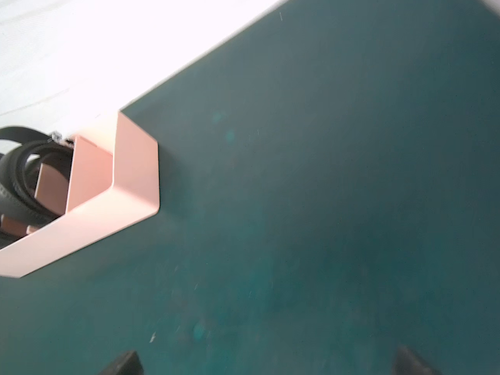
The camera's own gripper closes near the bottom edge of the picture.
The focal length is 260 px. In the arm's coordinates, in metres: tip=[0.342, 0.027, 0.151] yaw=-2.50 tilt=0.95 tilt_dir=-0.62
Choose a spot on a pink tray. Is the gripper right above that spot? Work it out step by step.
Pink tray: at (114, 178)
Going straight down, the gripper lands at: (328, 355)
Offset right in the picture ≈ -0.211 m
Offset up in the picture ≈ 0.167 m
Picture right, in the arm's axes = (cos(yaw), sin(yaw)) = (cos(-2.50), sin(-2.50)) = (-0.801, -0.598)
Picture up, in the arm's axes = (-sin(yaw), cos(yaw)) = (0.598, -0.801)
Move = offset right * picture right + offset up * picture up = -0.211 * (-0.801, -0.598) + 0.167 * (0.598, -0.801) = (0.269, -0.008) m
Goal = tip + move = (0.342, 0.027) + (0.269, -0.008) = (0.611, 0.019) m
Length of the move = sqrt(0.269^2 + (-0.008)^2) = 0.269 m
Lined up (within 0.02 m)? 0.269 >= 0.02, so no
